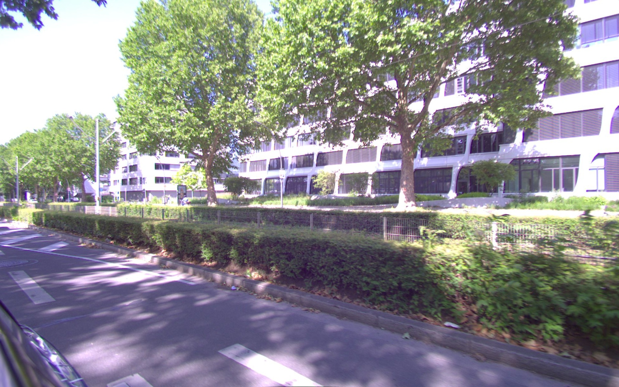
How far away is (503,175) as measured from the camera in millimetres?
24742

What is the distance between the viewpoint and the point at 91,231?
470 inches

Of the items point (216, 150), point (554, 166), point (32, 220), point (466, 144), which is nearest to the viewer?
point (32, 220)

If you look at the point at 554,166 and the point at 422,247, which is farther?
the point at 554,166

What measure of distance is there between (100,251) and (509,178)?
26.8 metres

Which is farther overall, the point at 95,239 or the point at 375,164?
the point at 375,164

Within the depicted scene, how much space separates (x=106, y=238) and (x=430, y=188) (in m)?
37.0

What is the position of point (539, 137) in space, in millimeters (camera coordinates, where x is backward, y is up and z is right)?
(-28158, 4698, 20522)

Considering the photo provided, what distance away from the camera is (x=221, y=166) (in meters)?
40.6

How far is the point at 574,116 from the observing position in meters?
26.7

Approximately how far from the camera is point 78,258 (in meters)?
8.12

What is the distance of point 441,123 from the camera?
22575 millimetres

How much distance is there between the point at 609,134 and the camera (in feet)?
82.0

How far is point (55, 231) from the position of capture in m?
14.2

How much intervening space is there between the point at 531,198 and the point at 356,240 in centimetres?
1981

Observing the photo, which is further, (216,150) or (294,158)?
(294,158)

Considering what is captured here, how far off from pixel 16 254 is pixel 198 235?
5.64 m

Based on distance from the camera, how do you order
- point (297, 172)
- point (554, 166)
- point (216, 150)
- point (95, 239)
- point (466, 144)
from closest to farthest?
point (95, 239), point (554, 166), point (466, 144), point (216, 150), point (297, 172)

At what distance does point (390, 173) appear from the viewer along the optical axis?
4413 centimetres

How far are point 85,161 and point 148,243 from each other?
72370 millimetres

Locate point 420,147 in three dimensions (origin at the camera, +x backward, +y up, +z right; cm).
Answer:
(-2256, 305, 814)

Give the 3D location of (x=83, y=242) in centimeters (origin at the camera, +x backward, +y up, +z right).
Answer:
(-1133, -170, -780)

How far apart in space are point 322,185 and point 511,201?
21.9 metres
